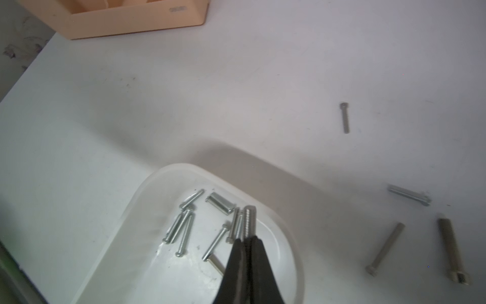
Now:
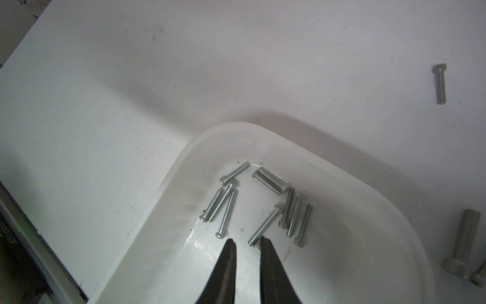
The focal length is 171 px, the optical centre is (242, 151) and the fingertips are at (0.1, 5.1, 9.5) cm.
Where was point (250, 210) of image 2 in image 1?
[205, 230]
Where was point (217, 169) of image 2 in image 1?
[176, 197]
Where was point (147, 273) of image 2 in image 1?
[117, 294]
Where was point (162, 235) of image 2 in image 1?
[128, 259]
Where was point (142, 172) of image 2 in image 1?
[116, 204]
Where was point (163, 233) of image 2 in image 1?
[128, 257]
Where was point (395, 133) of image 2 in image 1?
[314, 158]
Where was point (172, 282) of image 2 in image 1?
[140, 300]
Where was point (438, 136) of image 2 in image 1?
[345, 159]
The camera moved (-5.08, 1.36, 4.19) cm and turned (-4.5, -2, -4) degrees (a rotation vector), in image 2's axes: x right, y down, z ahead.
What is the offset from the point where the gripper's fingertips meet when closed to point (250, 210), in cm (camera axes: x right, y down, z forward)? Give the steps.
Same point in image 1: (205, 230)
Lens distortion: small
Corrected for the turn = (205, 230) rotated by (4.5, 2, 4) degrees = (208, 211)
Parallax in x = 208 − 250 = -42 px
Pixels from centre = 208 − 242 = -34 px
Depth = (focal length × move right − pixels from centre × move ahead) ÷ parallax = (171 × (-5.08) − (-34) × 4.19) ÷ (-42) = (-868.68 − (-142.46)) ÷ (-42) = -726.22 ÷ (-42) = 17.3 cm
Right of the camera ≈ 0.8 cm
Down from the camera ≈ 5.5 cm
From the fingertips = (right, down, depth) − fingertips = (0.8, 5.5, 17.3) − (0.1, 5.1, 9.5) = (0.7, 0.4, 7.8) cm
If I closed now, would that point be between the fingertips? no
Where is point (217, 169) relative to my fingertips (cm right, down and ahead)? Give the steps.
Same point in image 1: (176, 197)
Lens distortion: small
Corrected for the turn = (176, 197) rotated by (4.5, 2, 4) degrees = (181, 178)
Parallax in x = 181 − 217 = -36 px
Pixels from centre = 181 − 242 = -61 px
Depth = (focal length × move right − pixels from centre × move ahead) ÷ parallax = (171 × (-5.08) − (-61) × 4.19) ÷ (-36) = (-868.68 − (-255.59)) ÷ (-36) = -613.09 ÷ (-36) = 17.0 cm
Right of the camera ≈ -2.5 cm
Down from the camera ≈ 1.6 cm
From the fingertips = (right, down, depth) − fingertips = (-2.5, 1.6, 17.0) − (0.1, 5.1, 9.5) = (-2.6, -3.5, 7.5) cm
If I closed now, would that point be between the fingertips? no
